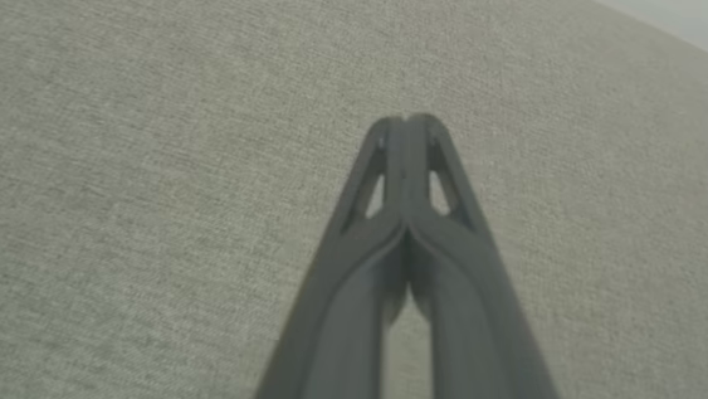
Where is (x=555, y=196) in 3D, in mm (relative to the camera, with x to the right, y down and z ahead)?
(92, -1, 277)

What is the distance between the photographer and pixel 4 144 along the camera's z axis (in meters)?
0.214

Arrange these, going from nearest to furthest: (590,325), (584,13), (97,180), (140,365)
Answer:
(140,365) < (97,180) < (590,325) < (584,13)

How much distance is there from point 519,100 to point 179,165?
174 millimetres

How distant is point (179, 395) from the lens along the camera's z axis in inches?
7.53

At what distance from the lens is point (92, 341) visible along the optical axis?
0.626ft

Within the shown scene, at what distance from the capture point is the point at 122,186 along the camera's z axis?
21.8 centimetres

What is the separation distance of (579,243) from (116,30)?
21.4 cm

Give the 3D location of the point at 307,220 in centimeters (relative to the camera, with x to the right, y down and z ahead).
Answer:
(-1.6, 0.7, 23.2)

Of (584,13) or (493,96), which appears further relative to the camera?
(584,13)

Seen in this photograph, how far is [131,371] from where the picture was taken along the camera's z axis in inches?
7.48

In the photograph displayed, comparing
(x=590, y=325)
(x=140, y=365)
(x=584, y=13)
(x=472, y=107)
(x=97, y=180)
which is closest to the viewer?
(x=140, y=365)

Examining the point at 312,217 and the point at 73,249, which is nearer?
the point at 73,249

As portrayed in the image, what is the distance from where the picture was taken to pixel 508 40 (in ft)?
1.144

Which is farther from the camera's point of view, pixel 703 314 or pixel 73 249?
pixel 703 314

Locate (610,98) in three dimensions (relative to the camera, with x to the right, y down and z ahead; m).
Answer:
(0.151, -0.058, 0.346)

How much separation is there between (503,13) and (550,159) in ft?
0.407

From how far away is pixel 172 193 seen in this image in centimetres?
22.3

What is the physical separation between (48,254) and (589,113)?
0.262 metres

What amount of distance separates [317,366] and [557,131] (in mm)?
268

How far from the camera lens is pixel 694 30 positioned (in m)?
0.645

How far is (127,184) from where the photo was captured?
8.62 inches
